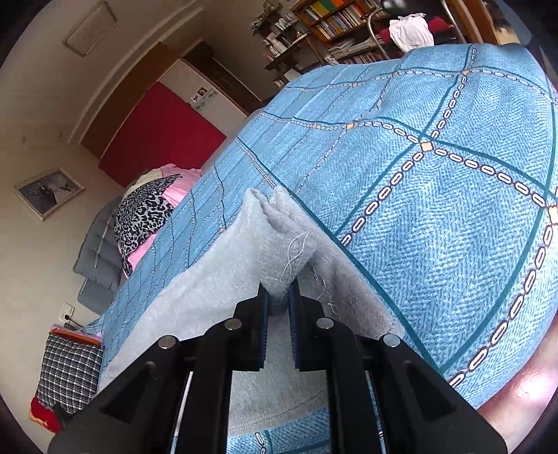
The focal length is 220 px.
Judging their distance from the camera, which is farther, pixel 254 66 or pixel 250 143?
pixel 254 66

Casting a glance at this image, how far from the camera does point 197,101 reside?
3219mm

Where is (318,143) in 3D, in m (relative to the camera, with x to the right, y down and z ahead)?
(0.063, -0.127, 0.300)

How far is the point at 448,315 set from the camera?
0.083 m

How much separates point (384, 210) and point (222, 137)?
11.914 ft

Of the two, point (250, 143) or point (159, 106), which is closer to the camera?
point (250, 143)

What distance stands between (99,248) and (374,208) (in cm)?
200.7

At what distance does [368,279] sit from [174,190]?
1.248 m

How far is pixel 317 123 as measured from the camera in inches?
13.67

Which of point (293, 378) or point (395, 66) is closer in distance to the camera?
point (293, 378)

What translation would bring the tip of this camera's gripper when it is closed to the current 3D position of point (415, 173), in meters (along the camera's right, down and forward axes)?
(0.104, -0.078, 0.005)

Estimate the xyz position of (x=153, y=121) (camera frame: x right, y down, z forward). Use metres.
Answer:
(-2.027, -1.775, 2.797)

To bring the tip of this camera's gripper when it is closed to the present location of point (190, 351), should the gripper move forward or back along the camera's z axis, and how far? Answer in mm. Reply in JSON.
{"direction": "back", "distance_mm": 64}

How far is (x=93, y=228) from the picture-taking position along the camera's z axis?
1490 mm

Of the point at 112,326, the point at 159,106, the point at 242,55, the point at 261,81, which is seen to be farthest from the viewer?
the point at 261,81

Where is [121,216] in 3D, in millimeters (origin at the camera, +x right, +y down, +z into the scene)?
(-1159, -90, 1302)

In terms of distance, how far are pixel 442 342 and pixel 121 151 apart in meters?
4.122

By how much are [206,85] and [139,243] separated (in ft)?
11.215

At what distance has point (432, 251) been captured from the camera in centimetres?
10.5

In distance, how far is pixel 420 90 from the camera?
0.162m

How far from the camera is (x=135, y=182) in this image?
6.687 ft

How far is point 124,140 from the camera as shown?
2756mm

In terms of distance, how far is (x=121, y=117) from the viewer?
8.686 ft

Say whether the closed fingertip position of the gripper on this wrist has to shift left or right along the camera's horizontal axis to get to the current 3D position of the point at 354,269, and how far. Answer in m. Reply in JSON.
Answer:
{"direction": "right", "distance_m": 0.050}

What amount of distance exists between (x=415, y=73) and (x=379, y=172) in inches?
7.18

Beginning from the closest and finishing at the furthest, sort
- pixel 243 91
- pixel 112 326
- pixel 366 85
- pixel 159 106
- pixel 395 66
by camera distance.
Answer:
pixel 395 66
pixel 366 85
pixel 112 326
pixel 159 106
pixel 243 91

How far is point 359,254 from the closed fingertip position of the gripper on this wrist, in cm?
6.0
